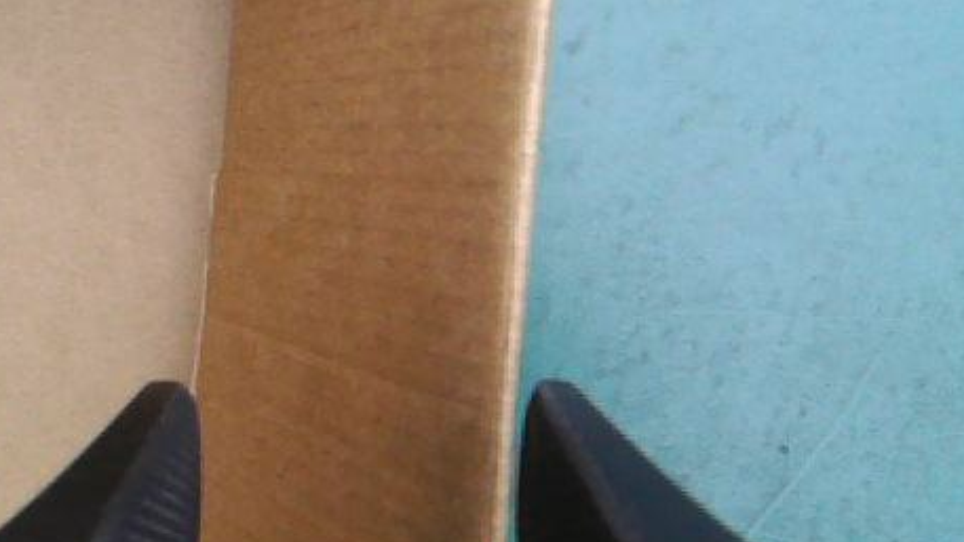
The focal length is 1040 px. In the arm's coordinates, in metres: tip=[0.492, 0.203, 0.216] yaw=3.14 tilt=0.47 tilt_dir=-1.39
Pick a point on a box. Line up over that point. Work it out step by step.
Box: pixel (106, 64)
Where the gripper would land: (372, 416)
Gap right in the image ~ -0.072 m
Gap up in the image ~ 0.074 m
Image right, in the arm's axes = (cos(yaw), sin(yaw)) = (cos(3.14), sin(3.14)) = (-1.000, 0.002)
Image up, in the arm's axes = (-sin(yaw), cos(yaw)) = (-0.002, -1.000)
Move = gap right * image right + gap up * image up = -0.072 * (-1.000, 0.002) + 0.074 * (-0.002, -1.000) = (0.072, -0.074) m
Goal = tip + move = (0.492, 0.203) + (0.072, -0.074) = (0.564, 0.129) m
Length of the move = sqrt(0.072**2 + (-0.074)**2) = 0.103 m
Lined up to begin with (within 0.02 m)? 0.103 >= 0.02, so no
